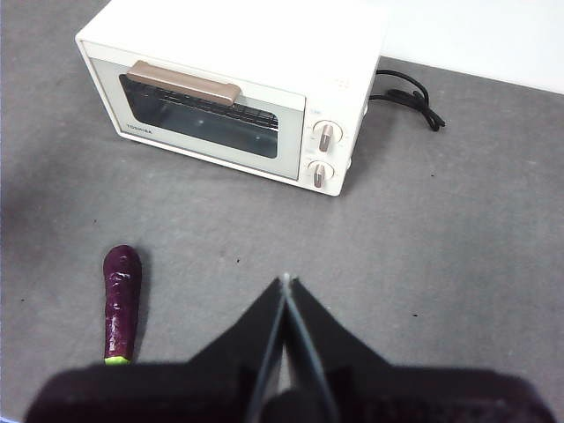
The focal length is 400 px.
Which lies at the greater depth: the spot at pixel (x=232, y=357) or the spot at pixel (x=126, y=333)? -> the spot at pixel (x=126, y=333)
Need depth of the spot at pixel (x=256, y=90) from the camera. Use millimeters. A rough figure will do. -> around 469 mm
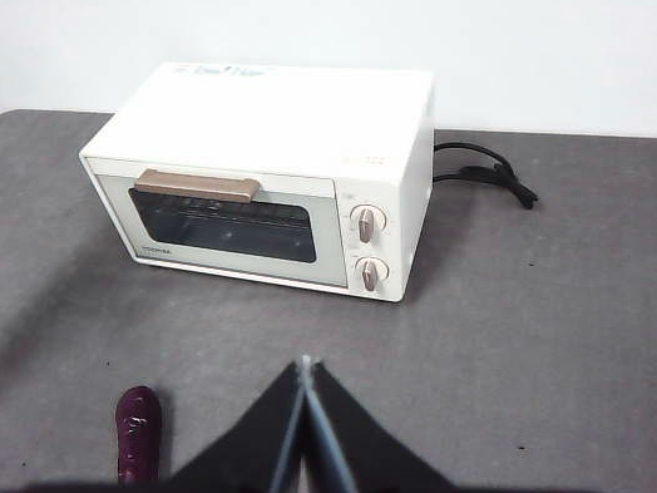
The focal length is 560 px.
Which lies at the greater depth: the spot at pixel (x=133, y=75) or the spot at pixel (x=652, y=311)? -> the spot at pixel (x=133, y=75)
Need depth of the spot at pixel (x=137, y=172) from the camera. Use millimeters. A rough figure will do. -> around 619 mm
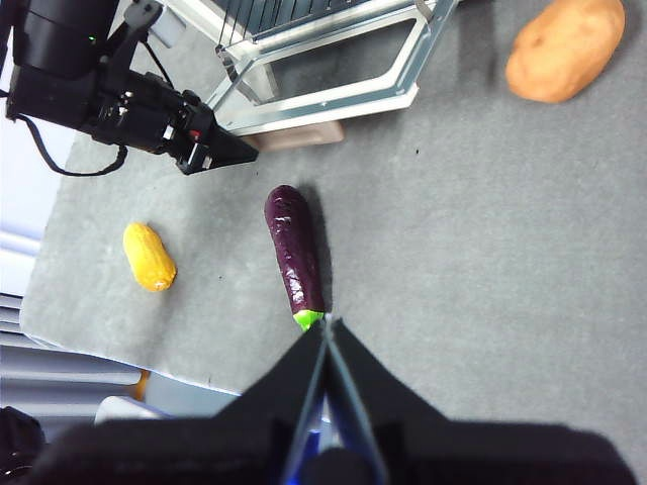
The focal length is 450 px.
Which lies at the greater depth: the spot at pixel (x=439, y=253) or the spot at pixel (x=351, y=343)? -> the spot at pixel (x=439, y=253)
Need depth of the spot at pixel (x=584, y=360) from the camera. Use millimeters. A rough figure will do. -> around 314 mm
